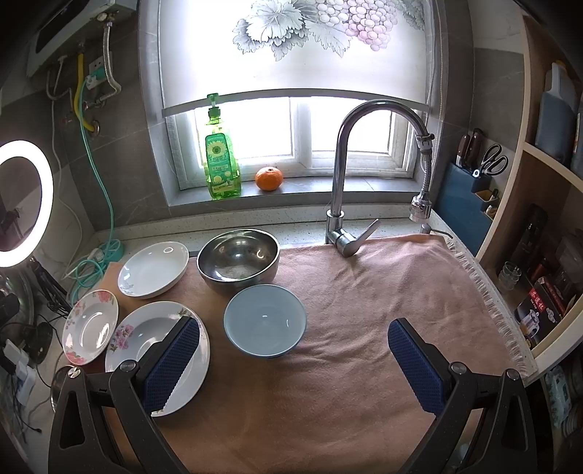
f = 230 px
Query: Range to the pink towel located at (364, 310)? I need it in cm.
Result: Approx. 36.3cm
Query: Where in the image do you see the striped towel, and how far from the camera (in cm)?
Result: Not in the image
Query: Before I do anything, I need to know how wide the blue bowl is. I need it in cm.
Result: Approx. 11.2cm
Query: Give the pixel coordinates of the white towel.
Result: Not found
